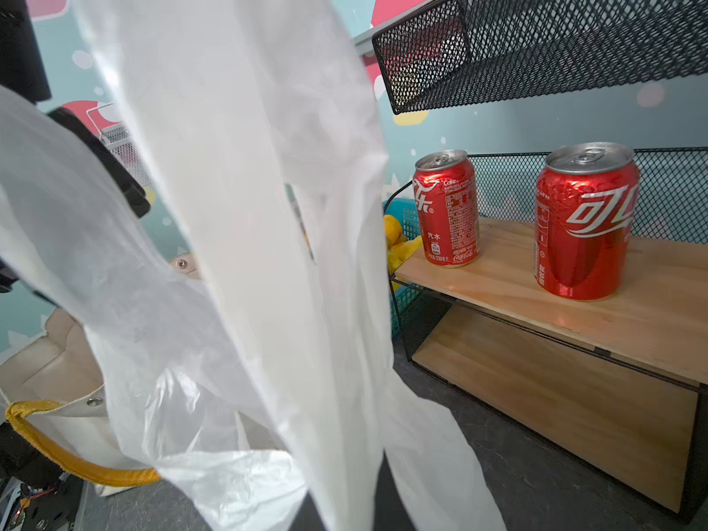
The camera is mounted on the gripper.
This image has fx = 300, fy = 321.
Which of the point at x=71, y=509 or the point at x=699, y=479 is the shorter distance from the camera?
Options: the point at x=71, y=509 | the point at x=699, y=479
the point at x=699, y=479
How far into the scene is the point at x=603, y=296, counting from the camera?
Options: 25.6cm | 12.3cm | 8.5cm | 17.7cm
25.6cm
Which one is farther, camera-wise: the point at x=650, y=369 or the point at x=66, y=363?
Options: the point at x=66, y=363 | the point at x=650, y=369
the point at x=66, y=363
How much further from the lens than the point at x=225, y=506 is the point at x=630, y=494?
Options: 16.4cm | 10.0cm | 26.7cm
16.4cm
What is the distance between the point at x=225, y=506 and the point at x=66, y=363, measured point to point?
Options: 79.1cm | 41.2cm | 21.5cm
41.2cm
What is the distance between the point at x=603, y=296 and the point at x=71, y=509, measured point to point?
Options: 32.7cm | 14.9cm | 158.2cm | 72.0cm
72.0cm
